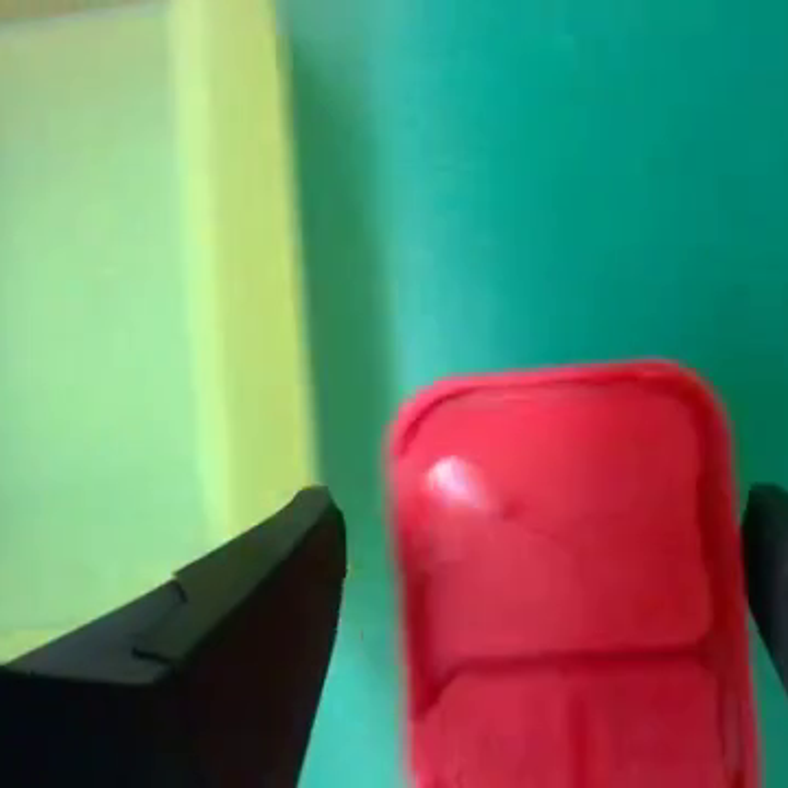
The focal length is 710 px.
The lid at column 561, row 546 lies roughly 0.7 cm from the fingertips.
